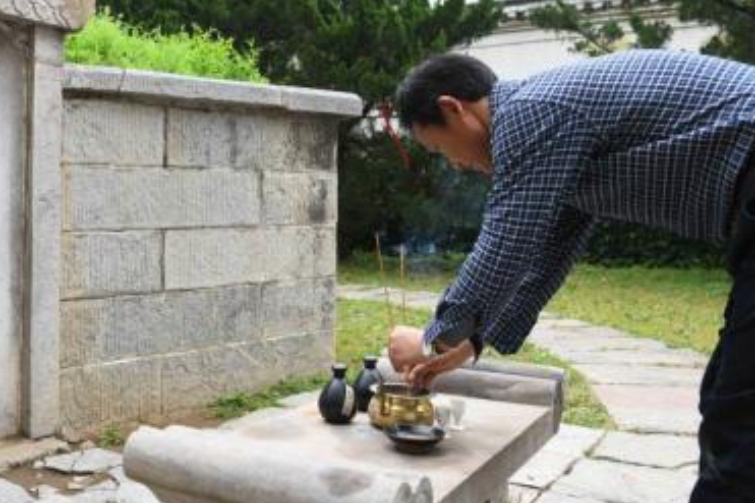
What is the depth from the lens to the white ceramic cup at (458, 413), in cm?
296.8
